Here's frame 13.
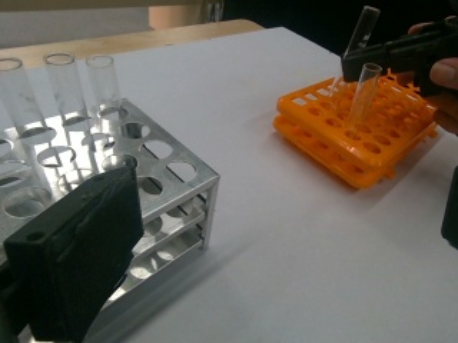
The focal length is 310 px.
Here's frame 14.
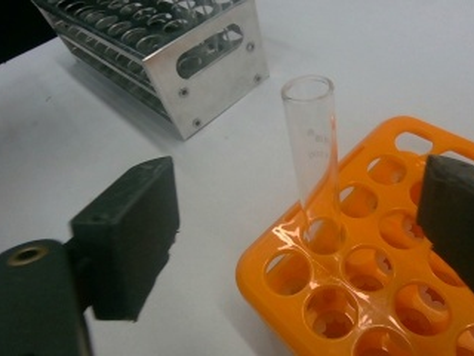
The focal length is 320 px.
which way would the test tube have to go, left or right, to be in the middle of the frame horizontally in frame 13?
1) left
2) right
2)
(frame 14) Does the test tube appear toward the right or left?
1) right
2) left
1)
